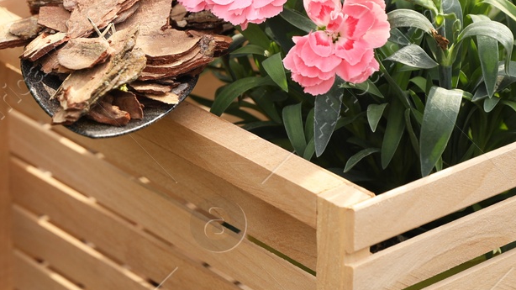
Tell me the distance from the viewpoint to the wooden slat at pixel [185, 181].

It's roughly 69.1 cm from the lens.

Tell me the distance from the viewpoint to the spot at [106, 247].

It's roughly 74.3 cm from the lens.

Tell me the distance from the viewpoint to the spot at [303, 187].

It's roughly 63.3 cm from the lens.

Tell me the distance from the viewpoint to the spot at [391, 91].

It's roughly 67.9 cm from the lens.

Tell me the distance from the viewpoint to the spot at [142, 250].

It's roughly 72.4 cm from the lens.

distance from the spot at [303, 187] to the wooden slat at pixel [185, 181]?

That's roughly 6.9 cm.

